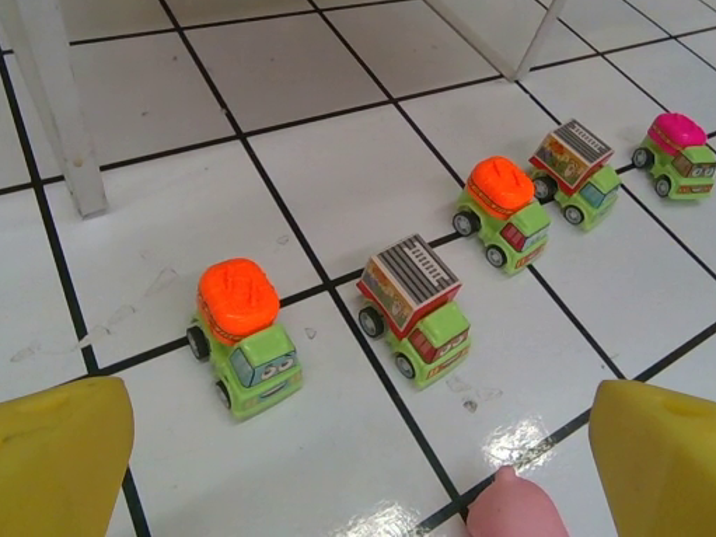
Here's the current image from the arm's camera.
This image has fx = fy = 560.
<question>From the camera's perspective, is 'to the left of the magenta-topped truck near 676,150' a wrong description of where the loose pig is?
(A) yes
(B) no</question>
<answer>(B) no</answer>
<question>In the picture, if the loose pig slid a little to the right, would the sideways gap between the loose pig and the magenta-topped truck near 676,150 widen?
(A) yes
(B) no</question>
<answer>(B) no</answer>
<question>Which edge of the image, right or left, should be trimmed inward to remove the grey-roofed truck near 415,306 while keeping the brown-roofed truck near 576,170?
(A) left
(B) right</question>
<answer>(A) left</answer>
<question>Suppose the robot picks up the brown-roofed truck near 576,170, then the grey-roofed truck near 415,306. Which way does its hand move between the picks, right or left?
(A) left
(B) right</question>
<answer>(A) left</answer>
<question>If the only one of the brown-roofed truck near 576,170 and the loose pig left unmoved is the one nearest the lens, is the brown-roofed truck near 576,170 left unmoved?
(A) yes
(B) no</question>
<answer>(B) no</answer>
